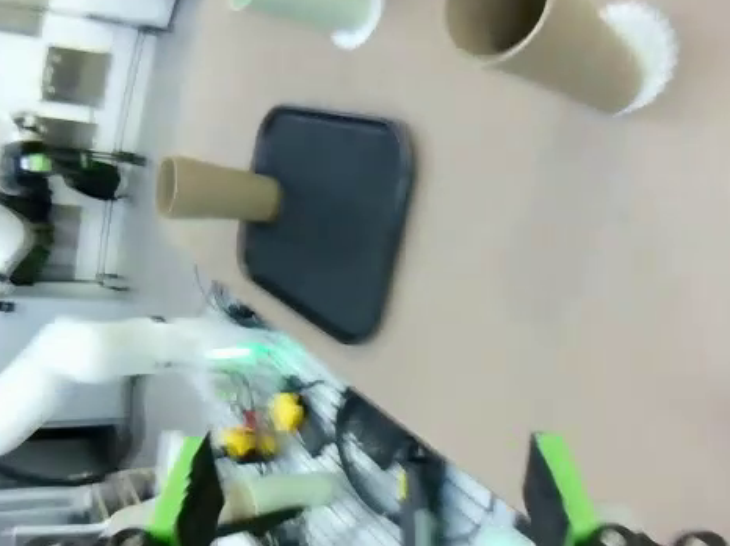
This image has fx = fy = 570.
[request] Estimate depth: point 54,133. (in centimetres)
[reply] It's 374.2 cm away.
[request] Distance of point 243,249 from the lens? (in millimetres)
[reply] It's about 865 mm away.
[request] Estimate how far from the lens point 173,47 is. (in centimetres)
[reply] 373.6 cm.
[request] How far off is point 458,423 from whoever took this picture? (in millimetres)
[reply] Estimated at 534 mm.
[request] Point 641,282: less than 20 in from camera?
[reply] Yep.
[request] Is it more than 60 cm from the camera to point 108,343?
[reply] Yep.
